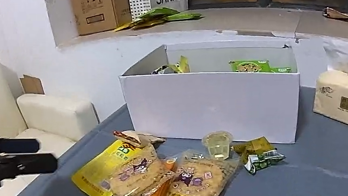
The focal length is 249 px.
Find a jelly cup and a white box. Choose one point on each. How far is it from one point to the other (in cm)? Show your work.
Jelly cup: at (217, 144), depth ≈ 36.7 cm
White box: at (213, 107), depth ≈ 37.5 cm
Gap across the image ≈ 5.6 cm
Depth gap = 37.5 - 36.7 = 0.8 cm
Straight-line distance = √(gap across the image² + depth gap²) = √(5.6² + 0.8²) = 5.7 cm
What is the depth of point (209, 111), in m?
0.381
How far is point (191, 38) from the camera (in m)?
0.616
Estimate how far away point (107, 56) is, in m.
0.779
